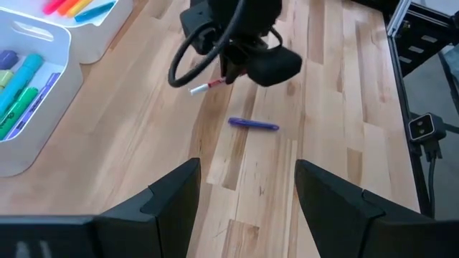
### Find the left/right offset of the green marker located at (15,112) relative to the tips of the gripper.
Left: 29.4 cm.

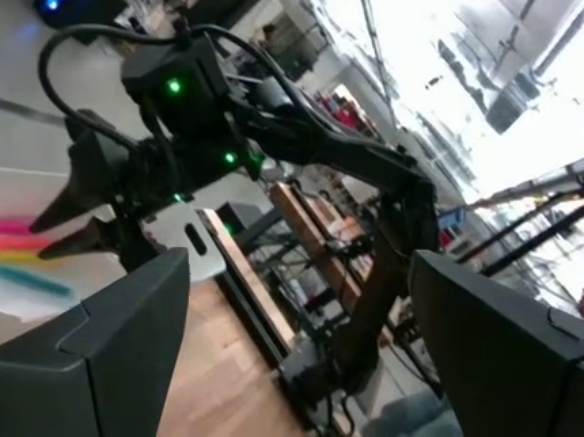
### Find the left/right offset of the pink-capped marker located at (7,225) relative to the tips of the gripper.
Left: 28.0 cm.

